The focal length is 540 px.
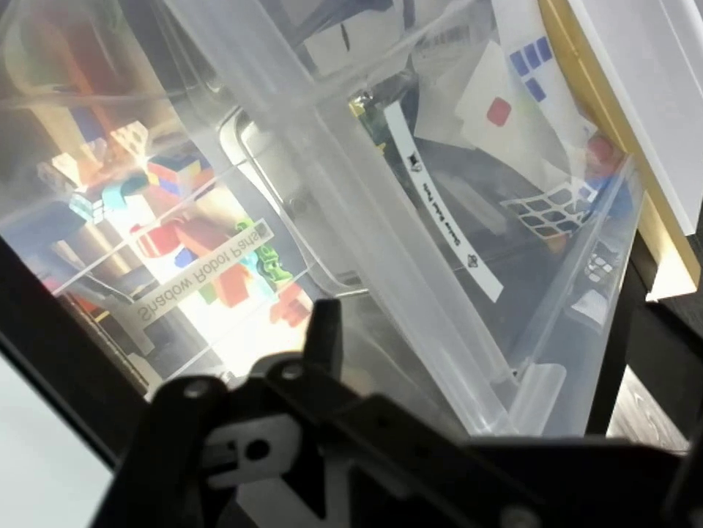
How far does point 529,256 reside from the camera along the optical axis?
0.264 m

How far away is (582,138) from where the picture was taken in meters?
0.356

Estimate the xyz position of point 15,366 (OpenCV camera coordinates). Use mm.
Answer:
(-89, 27, 150)

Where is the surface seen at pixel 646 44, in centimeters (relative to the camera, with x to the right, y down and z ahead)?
(30.1, -22.3, 52.8)

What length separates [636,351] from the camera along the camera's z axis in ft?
0.500

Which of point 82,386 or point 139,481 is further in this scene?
point 82,386

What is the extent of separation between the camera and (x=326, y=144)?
0.500 ft

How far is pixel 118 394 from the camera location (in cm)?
16.0

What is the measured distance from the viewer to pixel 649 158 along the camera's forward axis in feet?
1.479

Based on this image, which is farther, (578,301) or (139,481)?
(578,301)

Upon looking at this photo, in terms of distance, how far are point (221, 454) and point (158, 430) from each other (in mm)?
18

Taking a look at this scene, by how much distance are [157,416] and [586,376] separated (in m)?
0.185

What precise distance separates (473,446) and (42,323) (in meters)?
0.122

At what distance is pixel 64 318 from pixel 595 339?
0.216 m

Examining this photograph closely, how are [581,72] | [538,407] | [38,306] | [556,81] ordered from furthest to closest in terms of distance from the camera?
[581,72] → [556,81] → [538,407] → [38,306]

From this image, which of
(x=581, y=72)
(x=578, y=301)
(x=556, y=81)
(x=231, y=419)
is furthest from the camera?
(x=581, y=72)

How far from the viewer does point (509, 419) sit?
0.589 feet

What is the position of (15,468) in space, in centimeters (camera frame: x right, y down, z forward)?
(-9.4, 5.8, 15.8)

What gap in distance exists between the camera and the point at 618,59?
44.9 centimetres

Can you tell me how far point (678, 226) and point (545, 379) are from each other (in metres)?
0.333

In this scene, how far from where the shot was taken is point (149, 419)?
10.0 centimetres

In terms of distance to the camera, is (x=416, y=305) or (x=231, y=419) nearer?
(x=231, y=419)

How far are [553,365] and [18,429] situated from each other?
0.589ft
